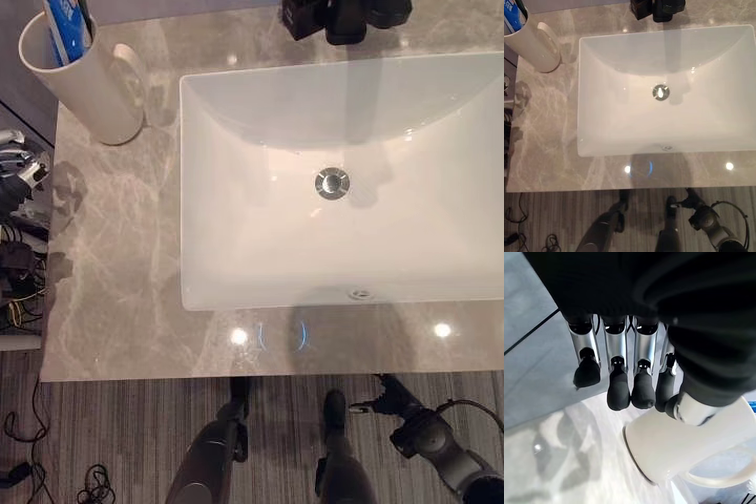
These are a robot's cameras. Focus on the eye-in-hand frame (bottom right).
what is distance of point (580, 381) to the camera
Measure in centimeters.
Its depth is about 12.8 centimeters.
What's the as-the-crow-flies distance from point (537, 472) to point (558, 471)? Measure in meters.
My estimate is 0.014 meters.
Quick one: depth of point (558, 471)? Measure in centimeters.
Roughly 10.9 centimeters from the viewpoint.
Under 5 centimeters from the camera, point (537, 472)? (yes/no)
no
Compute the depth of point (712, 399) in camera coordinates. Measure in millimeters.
The camera is 79 millimeters from point (712, 399).
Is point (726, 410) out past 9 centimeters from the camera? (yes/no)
yes
